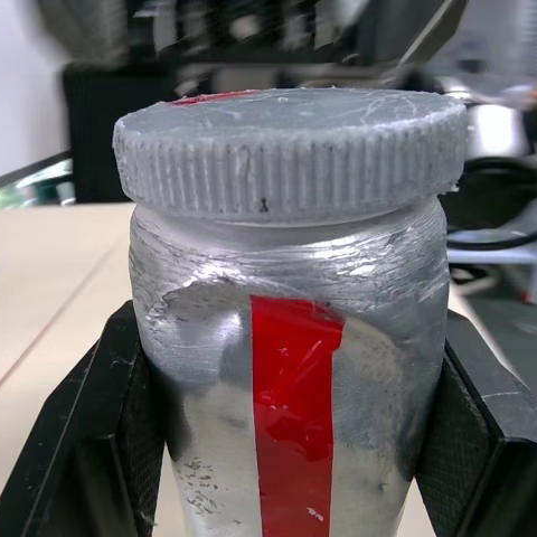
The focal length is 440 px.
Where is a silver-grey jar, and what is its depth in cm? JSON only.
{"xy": [291, 274], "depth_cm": 5.5}
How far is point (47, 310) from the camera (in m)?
0.419
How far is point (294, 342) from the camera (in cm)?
5.7
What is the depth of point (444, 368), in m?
0.067
